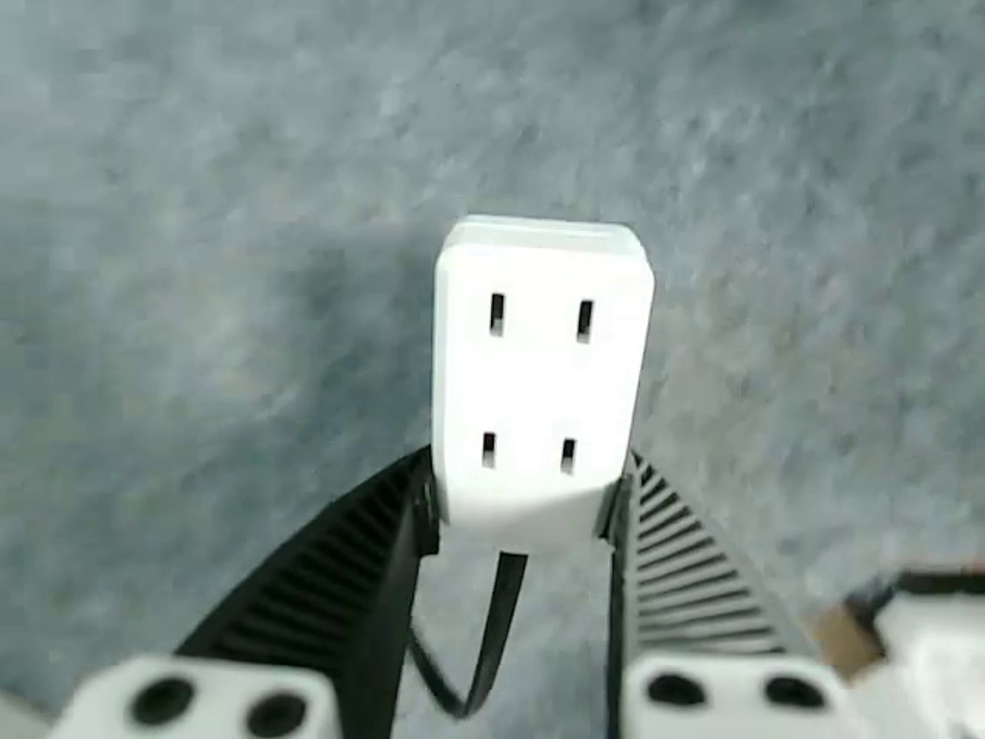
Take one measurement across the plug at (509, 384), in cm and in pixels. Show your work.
Actual size ~ 3.3 cm
Endpoints: (432, 380), (636, 392)
Size in the image = sqrt((636 - 432)**2 + (392 - 380)**2) = 204 px
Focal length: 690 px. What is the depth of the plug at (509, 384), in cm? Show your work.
Distance from the camera = focal length * actual size / size in the image = 690 * 3.3 / 204 = 11.2 cm
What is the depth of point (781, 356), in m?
0.160
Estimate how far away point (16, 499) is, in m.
0.186
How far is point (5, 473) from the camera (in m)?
0.182
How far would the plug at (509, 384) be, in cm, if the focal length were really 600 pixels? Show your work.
Distance from the camera = focal length * actual size / size in the image = 600 * 3.3 / 204 = 9.7 cm
